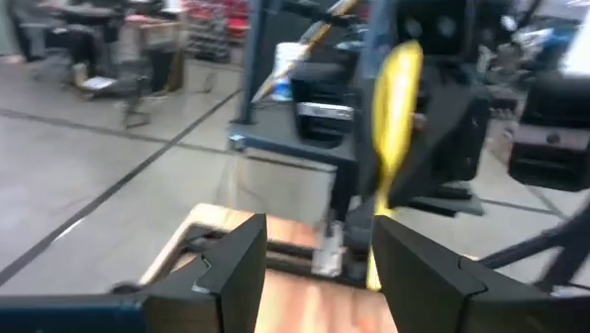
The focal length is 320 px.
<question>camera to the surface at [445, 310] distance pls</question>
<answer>0.06 m</answer>
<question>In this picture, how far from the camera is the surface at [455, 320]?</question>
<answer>0.06 m</answer>
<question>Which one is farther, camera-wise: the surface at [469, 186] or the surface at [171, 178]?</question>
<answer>The surface at [171, 178]</answer>
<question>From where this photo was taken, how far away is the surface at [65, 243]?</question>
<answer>1.75 m</answer>
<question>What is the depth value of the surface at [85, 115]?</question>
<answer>3.28 m</answer>
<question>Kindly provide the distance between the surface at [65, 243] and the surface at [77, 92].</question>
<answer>2.78 m</answer>
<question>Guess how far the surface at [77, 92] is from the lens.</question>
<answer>3.81 m</answer>
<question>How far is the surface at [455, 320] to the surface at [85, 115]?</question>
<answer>3.94 m</answer>
